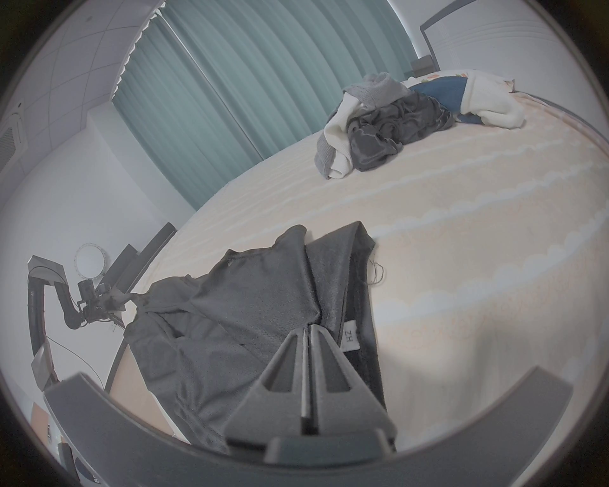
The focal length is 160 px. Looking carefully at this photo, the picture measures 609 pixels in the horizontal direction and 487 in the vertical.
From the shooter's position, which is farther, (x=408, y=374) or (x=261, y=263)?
(x=261, y=263)

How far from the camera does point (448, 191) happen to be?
133 mm

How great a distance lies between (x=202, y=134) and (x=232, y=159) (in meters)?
0.476

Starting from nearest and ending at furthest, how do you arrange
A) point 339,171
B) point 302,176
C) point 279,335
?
1. point 279,335
2. point 339,171
3. point 302,176

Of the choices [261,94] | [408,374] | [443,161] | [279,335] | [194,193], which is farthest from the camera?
[194,193]

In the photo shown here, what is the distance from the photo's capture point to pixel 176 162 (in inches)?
69.22

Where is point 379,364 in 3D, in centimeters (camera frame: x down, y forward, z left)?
(7.0, 7.7, -4.4)

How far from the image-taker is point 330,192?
0.829 feet

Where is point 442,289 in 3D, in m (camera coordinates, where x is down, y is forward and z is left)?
(0.030, 0.086, -0.090)

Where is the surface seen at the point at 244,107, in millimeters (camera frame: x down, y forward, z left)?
(-1295, 1239, 570)

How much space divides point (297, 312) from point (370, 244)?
3.12 inches

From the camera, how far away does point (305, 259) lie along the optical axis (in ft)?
0.443

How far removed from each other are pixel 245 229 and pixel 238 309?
0.221 meters

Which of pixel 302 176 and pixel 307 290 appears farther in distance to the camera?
pixel 302 176

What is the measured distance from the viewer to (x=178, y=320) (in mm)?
193

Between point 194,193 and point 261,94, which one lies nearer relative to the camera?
point 261,94

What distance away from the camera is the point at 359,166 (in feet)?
0.818

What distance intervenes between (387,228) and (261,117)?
171.1 cm

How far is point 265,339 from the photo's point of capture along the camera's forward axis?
0.351 feet

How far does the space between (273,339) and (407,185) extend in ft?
0.698

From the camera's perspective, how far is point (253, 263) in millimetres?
181

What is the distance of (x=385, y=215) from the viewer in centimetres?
15.9

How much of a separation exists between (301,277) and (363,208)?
116 millimetres
